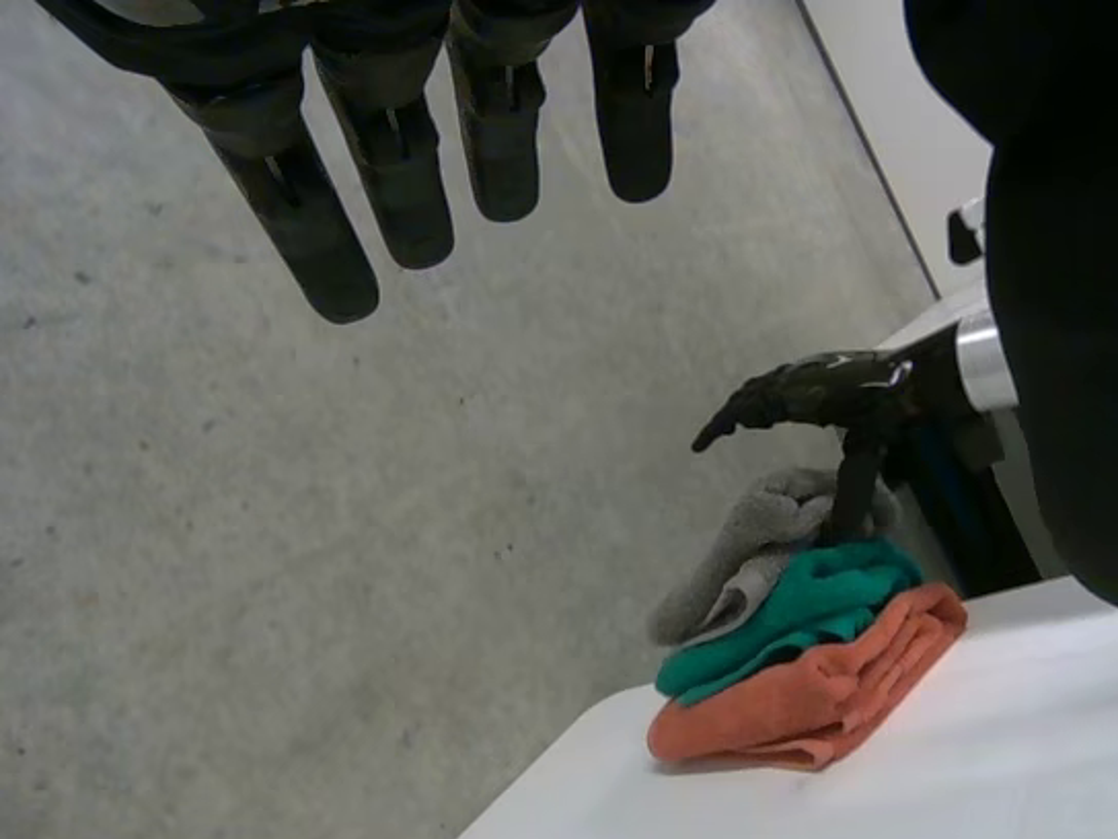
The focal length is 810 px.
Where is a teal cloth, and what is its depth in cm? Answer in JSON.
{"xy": [829, 591], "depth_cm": 55.2}
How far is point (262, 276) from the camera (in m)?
0.801
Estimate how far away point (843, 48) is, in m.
2.270
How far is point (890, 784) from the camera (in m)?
0.488
